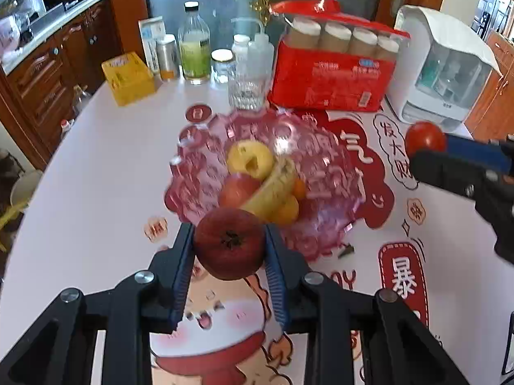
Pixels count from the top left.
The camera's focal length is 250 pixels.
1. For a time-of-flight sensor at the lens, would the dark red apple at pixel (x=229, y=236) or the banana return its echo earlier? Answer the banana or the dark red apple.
The dark red apple.
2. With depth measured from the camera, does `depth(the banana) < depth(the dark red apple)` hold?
No.
